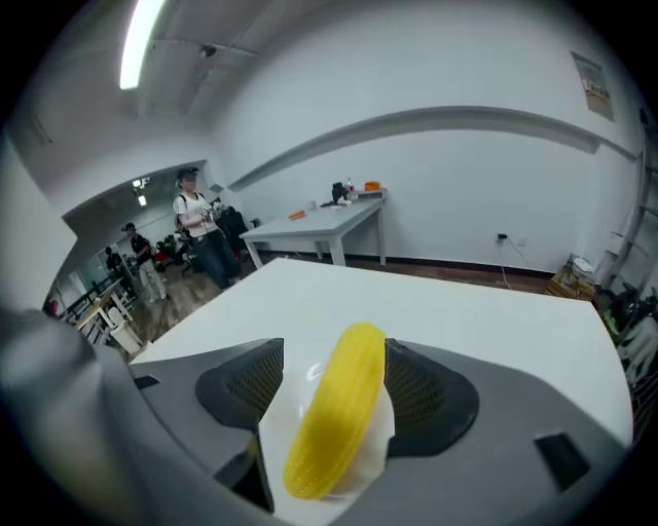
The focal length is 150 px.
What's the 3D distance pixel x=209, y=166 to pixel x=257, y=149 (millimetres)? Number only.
1270

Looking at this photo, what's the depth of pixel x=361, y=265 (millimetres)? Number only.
1842

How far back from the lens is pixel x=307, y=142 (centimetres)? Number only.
141.9

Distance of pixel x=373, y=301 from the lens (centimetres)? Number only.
25.9

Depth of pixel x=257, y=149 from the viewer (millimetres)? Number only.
1748

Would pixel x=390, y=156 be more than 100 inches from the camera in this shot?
no

